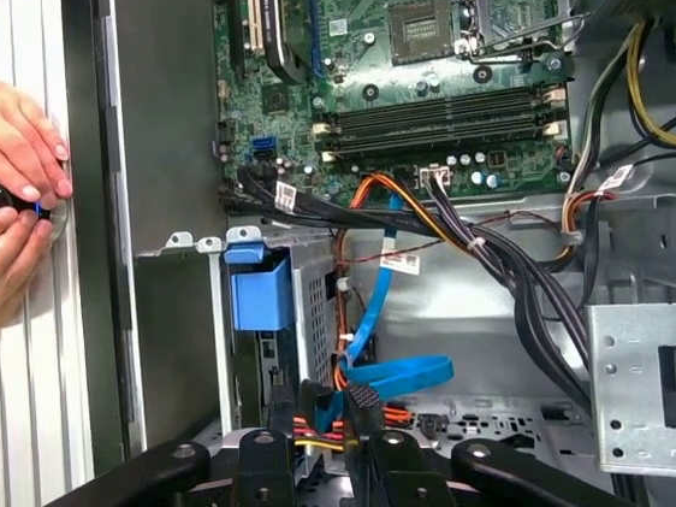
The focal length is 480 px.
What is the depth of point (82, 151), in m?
0.232
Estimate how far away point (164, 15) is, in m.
0.297
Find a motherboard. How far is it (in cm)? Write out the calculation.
Position in the image: (397, 52)
Endpoints: (217, 66), (571, 66)
Size in the image = 571 − 217 = 354 px
Actual size ≈ 25.7 cm
Depth = focal length × actual size / size in the image = 480 × 25.7 / 354 = 34.8 cm
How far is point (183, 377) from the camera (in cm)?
30.0
